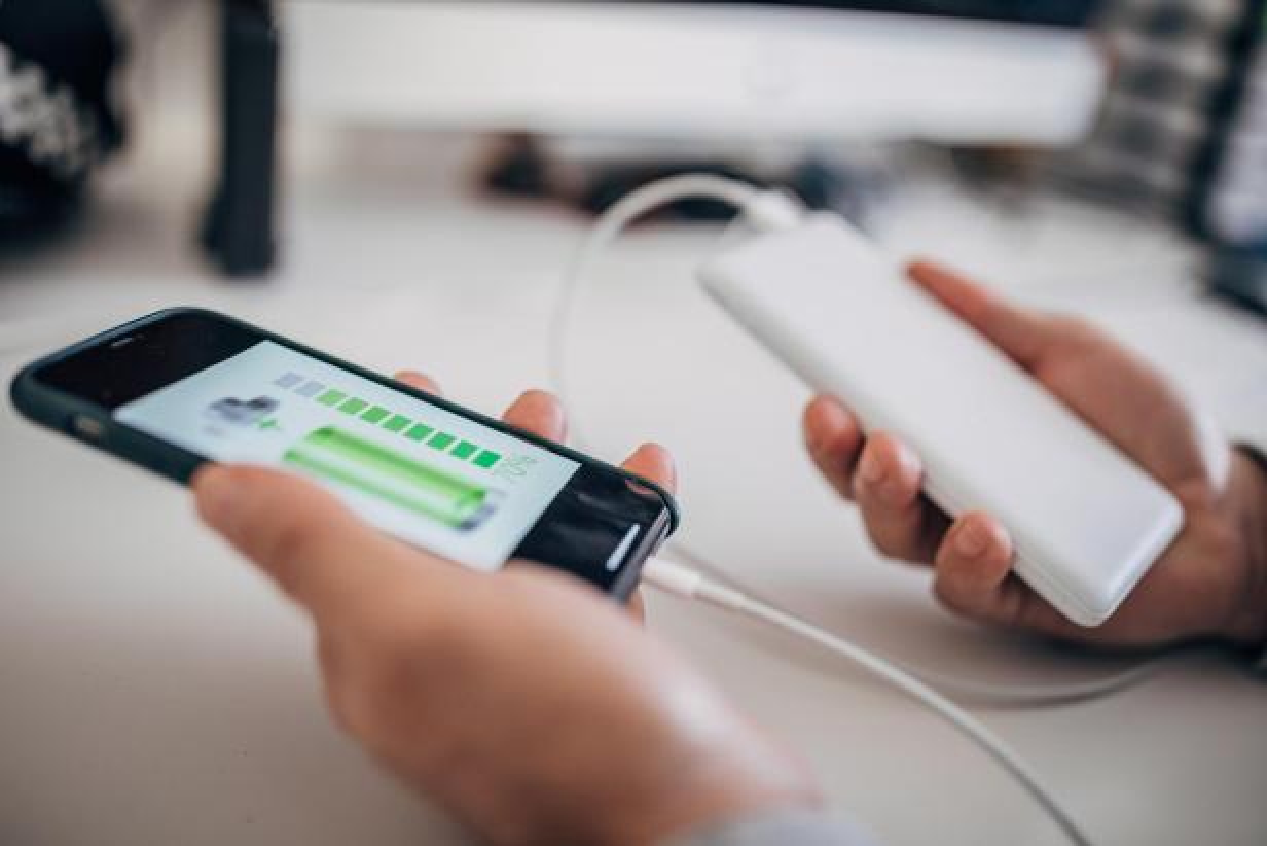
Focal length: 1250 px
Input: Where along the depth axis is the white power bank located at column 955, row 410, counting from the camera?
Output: 31.6 centimetres
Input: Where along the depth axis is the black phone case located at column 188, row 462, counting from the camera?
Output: 23.1 centimetres
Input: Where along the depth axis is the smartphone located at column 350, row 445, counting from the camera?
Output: 25.2 centimetres
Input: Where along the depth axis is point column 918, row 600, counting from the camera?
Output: 31.7 centimetres
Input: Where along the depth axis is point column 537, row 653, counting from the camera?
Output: 20.6 centimetres
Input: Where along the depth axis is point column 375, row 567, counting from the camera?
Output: 21.2 centimetres
